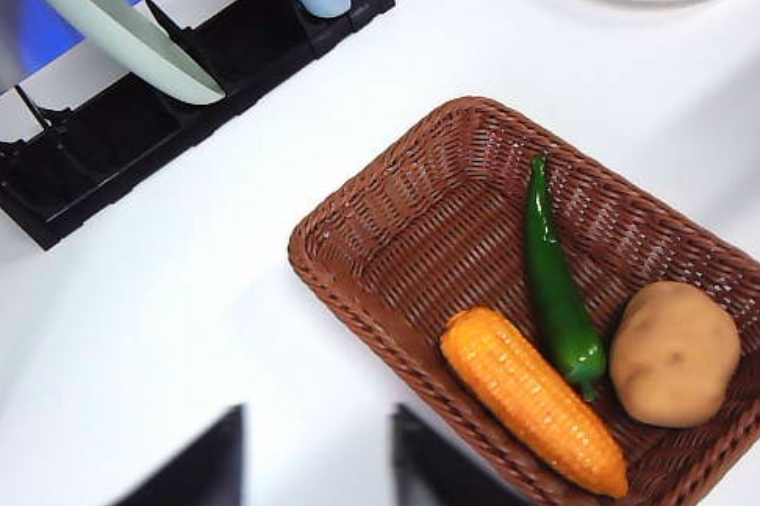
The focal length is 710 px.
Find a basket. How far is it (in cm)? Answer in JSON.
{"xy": [346, 247], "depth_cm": 52.8}
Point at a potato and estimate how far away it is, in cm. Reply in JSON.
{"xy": [673, 353], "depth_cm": 39.3}
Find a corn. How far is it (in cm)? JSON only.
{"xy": [532, 397], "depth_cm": 41.0}
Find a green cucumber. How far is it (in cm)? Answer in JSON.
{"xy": [559, 286], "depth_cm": 46.1}
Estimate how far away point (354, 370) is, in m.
0.51
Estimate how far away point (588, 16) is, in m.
0.63
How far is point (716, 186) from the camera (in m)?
0.51
